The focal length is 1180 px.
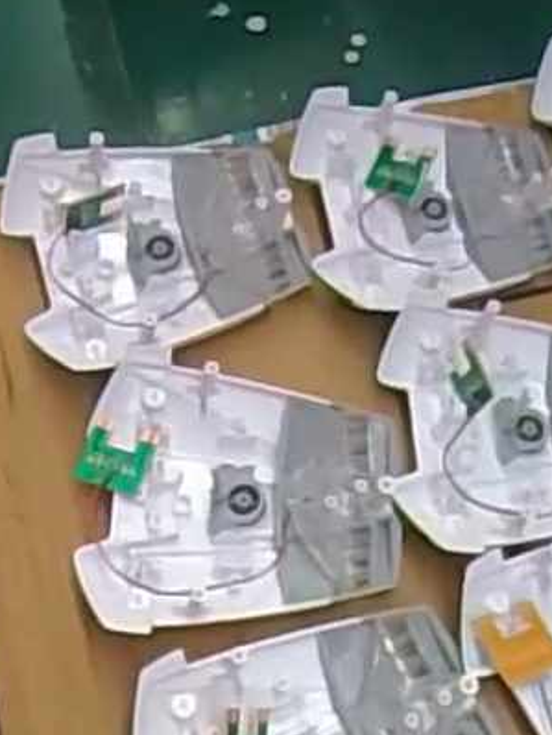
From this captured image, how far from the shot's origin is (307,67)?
0.532 metres

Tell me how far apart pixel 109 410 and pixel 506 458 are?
14.8cm

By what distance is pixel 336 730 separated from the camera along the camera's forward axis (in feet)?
1.305

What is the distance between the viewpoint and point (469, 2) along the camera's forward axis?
0.561 meters

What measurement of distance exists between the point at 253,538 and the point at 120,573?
49 millimetres

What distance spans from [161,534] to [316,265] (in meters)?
0.120

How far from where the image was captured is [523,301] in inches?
18.71

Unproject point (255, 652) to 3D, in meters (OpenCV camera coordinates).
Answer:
(-0.006, 0.095, 0.397)

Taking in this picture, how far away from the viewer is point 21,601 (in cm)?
41.5

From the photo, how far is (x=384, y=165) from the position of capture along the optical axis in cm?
48.5

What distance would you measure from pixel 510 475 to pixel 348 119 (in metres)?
0.162

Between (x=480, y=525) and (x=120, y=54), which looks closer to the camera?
(x=480, y=525)

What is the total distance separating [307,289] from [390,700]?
15.8 centimetres

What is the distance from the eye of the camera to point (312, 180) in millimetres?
474

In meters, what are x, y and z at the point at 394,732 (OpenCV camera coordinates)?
(0.040, 0.122, 0.395)

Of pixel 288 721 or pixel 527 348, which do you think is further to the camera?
pixel 527 348

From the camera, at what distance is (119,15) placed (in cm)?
53.9

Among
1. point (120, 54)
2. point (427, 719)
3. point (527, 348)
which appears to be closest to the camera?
point (427, 719)

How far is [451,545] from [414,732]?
0.207 feet

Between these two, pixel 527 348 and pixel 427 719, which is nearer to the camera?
pixel 427 719

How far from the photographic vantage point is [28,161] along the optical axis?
1.528 feet

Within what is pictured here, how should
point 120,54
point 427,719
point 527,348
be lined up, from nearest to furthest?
point 427,719 → point 527,348 → point 120,54

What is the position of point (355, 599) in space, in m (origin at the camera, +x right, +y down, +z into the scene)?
(0.028, 0.080, 0.409)
